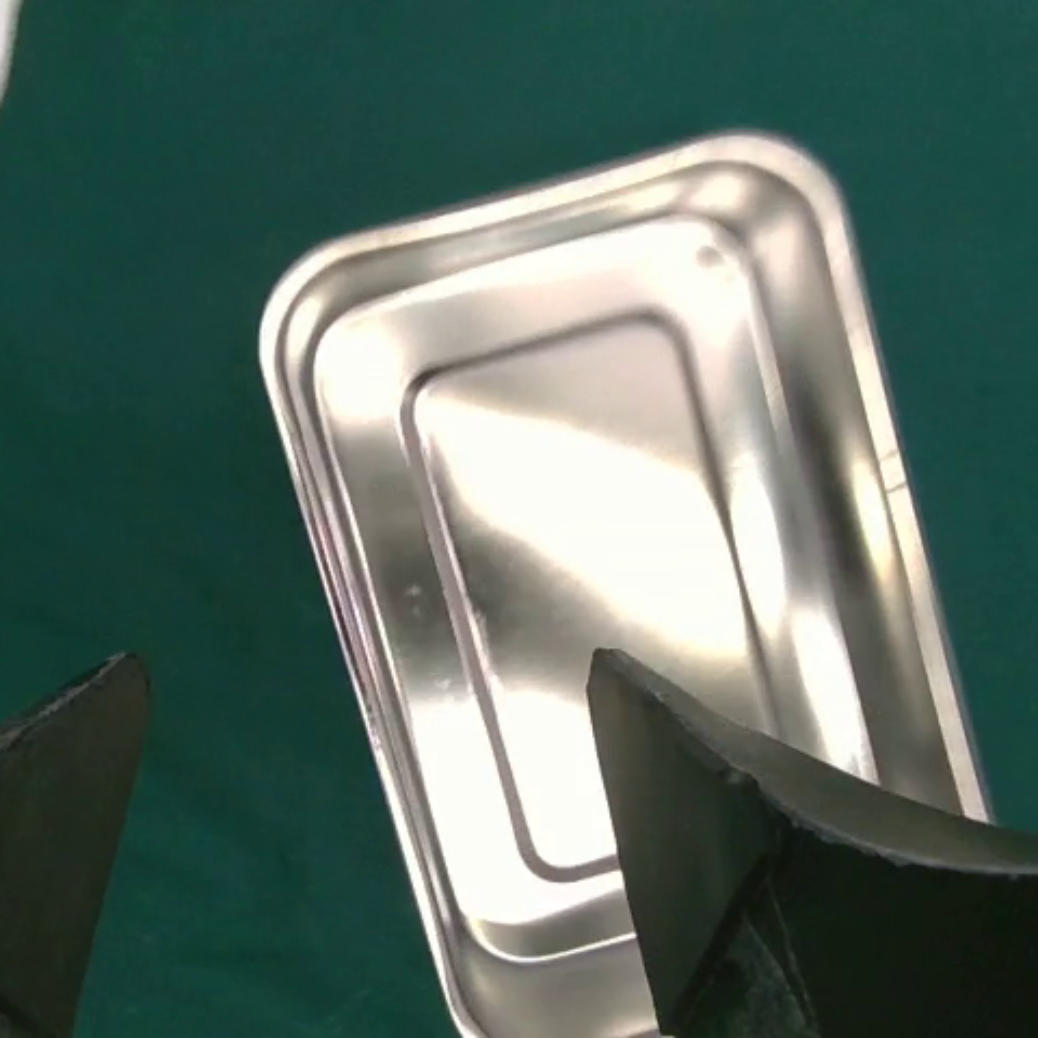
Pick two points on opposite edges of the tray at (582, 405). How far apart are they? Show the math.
Actual span ≈ 17.0 cm
Edges: (354, 675), (915, 521)
Apparent span = √((915 − 354)² + (675 − 521)²) = 582 px
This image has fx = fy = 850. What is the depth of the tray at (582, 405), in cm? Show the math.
Distance from the camera = focal length × actual span ÷ apparent span = 850 × 17.0 ÷ 582 = 24.8 cm
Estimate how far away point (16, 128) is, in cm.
26.3
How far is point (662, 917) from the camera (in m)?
0.110
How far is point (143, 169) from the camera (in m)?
0.263
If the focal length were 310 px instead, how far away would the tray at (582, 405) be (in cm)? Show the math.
Distance from the camera = focal length × actual span ÷ apparent span = 310 × 17.0 ÷ 582 = 9.1 cm
